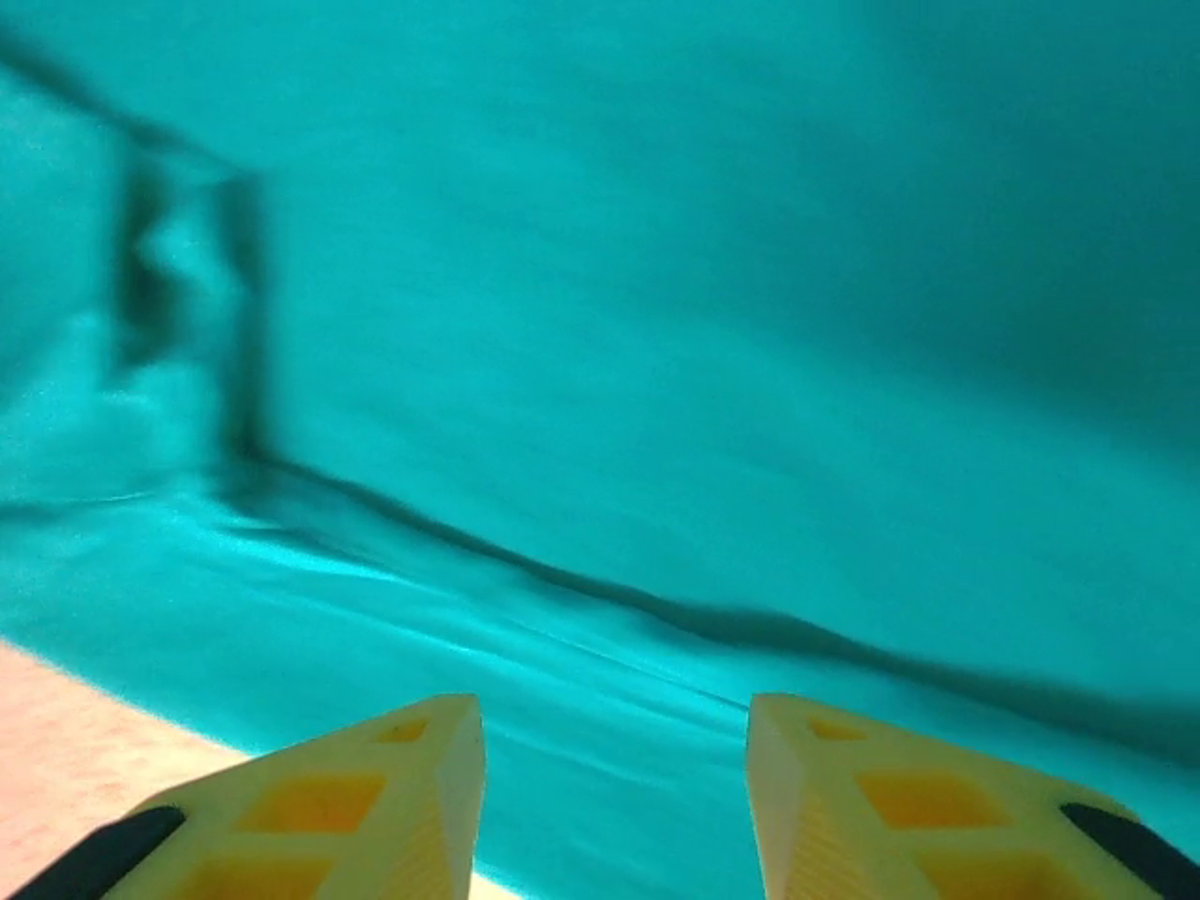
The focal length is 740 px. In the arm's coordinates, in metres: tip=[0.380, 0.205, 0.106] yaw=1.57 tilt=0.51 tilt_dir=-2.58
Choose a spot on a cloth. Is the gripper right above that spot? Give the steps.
Cloth: at (715, 319)
Spot straight below the gripper: (718, 587)
Error right in the image ≈ 0.000 m
Error up in the image ≈ 0.064 m
Image right, in the arm's axes = (cos(yaw), sin(yaw)) = (cos(1.57), sin(1.57)) = (0.001, 1.000)
Image up, in the arm's axes = (-sin(yaw), cos(yaw)) = (-1.000, 0.001)
Move = error right × image right + error up × image up = 0.000 × (0.001, 1.000) + 0.064 × (-1.000, 0.001) = (-0.064, 0.000) m
New position = tip + move = (0.380, 0.205) + (-0.064, 0.000) = (0.316, 0.205) m
Distance to move = √((-0.064)² + 0.000²) = 0.064 m
Lined up (within 0.02 m)? 0.064 ≥ 0.02, so no
